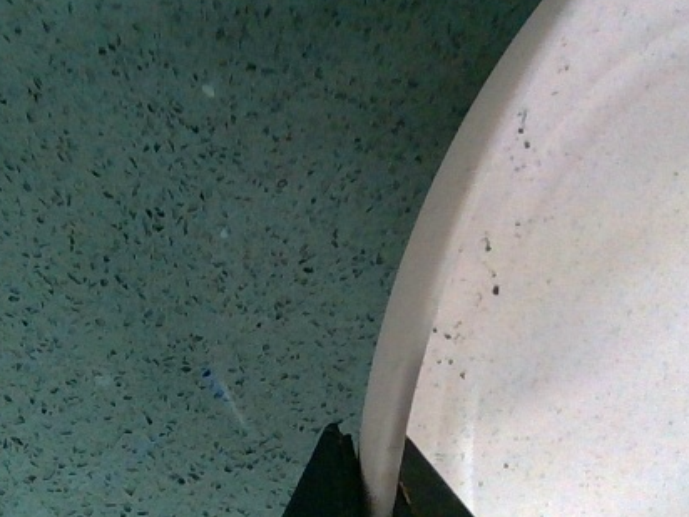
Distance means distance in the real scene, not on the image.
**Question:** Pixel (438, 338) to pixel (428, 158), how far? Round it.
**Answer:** Around 4 in.

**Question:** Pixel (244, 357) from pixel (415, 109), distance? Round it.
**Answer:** Around 4 in.

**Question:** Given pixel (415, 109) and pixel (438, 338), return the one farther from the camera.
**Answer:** Pixel (415, 109).

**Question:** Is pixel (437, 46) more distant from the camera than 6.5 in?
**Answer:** Yep.

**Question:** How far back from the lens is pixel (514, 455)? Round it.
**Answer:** Around 5 in.

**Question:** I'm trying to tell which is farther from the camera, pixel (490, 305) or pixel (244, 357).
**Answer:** Pixel (244, 357).

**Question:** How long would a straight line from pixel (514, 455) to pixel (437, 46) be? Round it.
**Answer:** Around 5 in.

